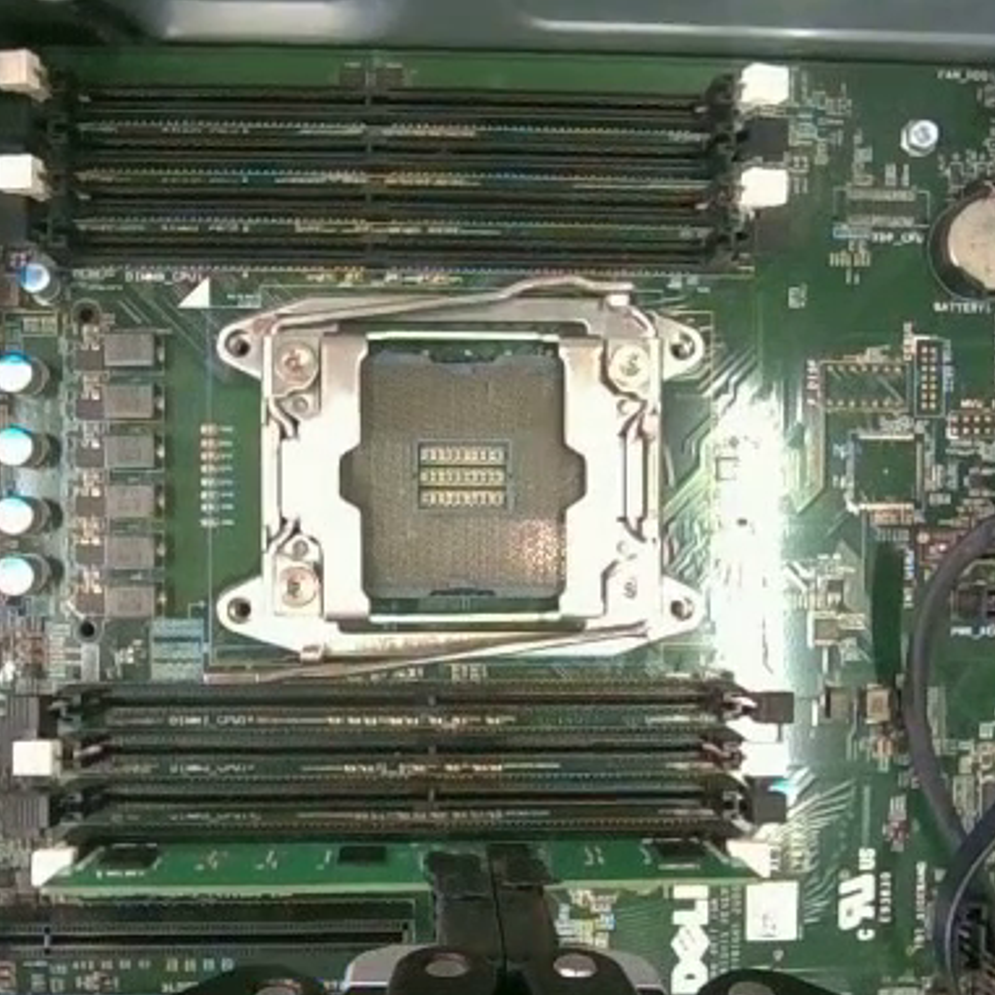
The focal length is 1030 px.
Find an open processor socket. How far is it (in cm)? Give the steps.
Position in the image: (463, 484)
Edges: (265, 471), (662, 464)
Span in pixels = sqrt((662 - 265)^2 + (471 - 464)^2) = 397 px
Physical span ≈ 8.4 cm
Depth = focal length * physical span / span in pixels = 1030 * 8.4 / 397 = 21.8 cm
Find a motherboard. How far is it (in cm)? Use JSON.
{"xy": [842, 453], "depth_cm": 22.3}
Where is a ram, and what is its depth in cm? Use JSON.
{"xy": [400, 857], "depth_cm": 20.7}
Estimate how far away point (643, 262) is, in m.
0.216
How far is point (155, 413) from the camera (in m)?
0.215
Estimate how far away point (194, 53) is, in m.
0.213
